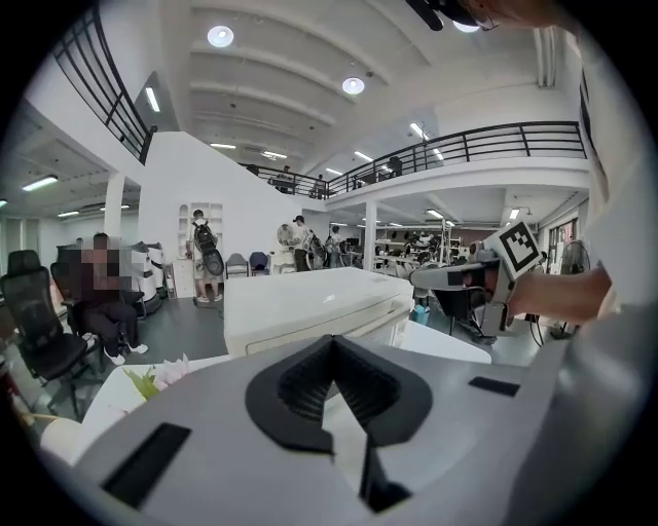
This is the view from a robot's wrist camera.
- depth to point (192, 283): 8.0 ft
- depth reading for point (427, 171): 8.7 ft
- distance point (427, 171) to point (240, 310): 12.6 ft
